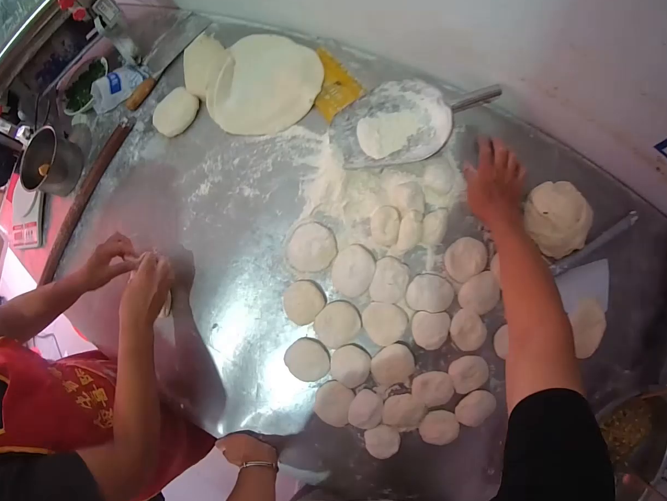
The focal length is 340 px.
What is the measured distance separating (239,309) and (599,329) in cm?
65.6

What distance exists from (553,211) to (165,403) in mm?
800

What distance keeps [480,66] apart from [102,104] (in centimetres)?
76.6

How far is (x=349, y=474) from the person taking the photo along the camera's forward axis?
0.52 meters

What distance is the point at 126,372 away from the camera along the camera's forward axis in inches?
15.38

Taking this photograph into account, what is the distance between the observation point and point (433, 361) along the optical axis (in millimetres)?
529

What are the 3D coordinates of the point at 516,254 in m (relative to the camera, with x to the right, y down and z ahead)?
(0.247, 0.008, 0.412)

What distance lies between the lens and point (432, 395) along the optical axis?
0.51 metres

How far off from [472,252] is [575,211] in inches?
8.01

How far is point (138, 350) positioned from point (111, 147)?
44.6cm

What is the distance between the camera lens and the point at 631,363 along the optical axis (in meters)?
0.47

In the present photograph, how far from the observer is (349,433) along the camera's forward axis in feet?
1.73

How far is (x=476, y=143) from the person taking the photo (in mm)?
536

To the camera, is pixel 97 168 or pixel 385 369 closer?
pixel 385 369

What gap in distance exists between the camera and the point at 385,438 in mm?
505

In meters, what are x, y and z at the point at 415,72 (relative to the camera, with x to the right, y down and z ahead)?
(0.151, -0.325, 0.551)

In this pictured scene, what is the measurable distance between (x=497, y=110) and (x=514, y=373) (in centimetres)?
47.8

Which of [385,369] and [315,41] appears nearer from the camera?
[385,369]

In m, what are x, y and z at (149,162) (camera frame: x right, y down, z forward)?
(-0.370, -0.170, 0.591)

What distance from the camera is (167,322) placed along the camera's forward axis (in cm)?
57.0
